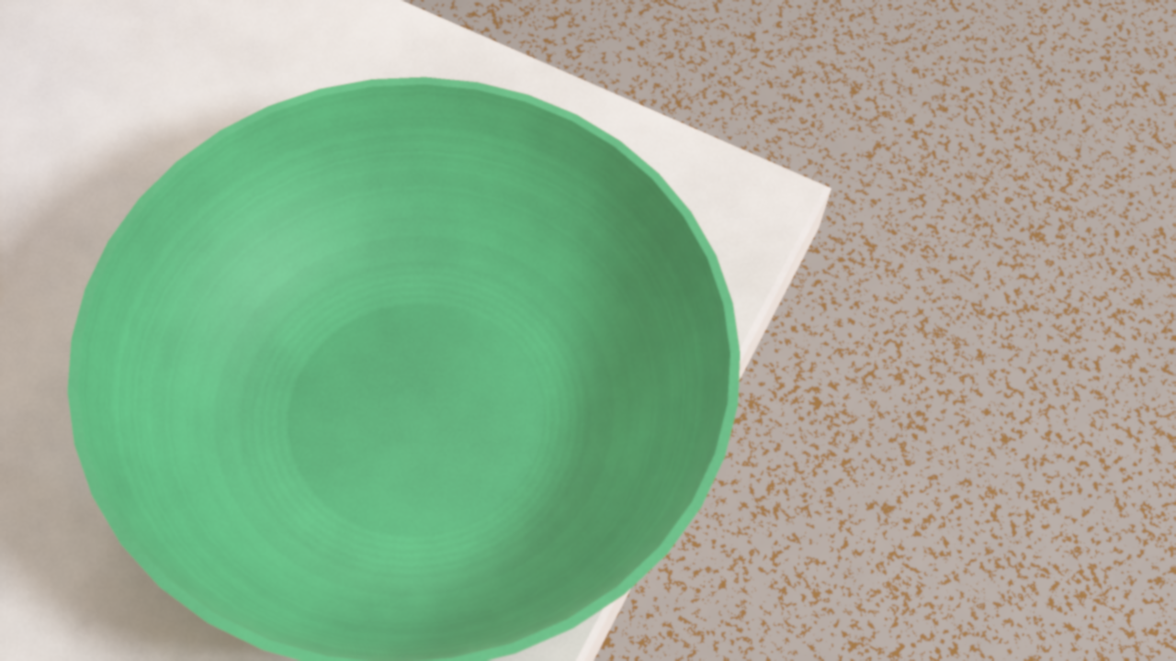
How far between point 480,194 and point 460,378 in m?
0.062

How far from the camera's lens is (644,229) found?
50.9 centimetres

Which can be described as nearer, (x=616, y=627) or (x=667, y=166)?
(x=667, y=166)

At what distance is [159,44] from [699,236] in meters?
0.221

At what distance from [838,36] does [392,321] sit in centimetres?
125.1

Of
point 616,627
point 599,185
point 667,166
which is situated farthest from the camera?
point 616,627

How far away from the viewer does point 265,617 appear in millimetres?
449

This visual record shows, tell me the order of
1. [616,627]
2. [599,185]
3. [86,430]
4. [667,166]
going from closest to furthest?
[86,430] < [599,185] < [667,166] < [616,627]

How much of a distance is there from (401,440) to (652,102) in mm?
1175

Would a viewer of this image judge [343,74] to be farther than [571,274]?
Yes

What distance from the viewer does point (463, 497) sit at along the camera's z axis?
499mm

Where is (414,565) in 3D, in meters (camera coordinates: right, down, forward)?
(-0.052, 0.071, 0.487)

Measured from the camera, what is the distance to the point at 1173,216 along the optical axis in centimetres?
160.6

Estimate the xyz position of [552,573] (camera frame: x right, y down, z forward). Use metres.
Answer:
(-0.010, 0.071, 0.474)

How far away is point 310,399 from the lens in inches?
20.18

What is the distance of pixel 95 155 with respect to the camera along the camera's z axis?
1.828ft

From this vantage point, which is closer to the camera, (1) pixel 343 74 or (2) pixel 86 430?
(2) pixel 86 430

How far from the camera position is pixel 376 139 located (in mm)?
524

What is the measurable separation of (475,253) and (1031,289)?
1126 mm

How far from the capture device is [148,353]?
1.611 feet

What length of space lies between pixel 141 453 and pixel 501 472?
0.356 feet

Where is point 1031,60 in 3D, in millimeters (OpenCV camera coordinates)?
(464, -283, 1691)

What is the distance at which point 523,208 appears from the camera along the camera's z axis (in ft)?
1.737
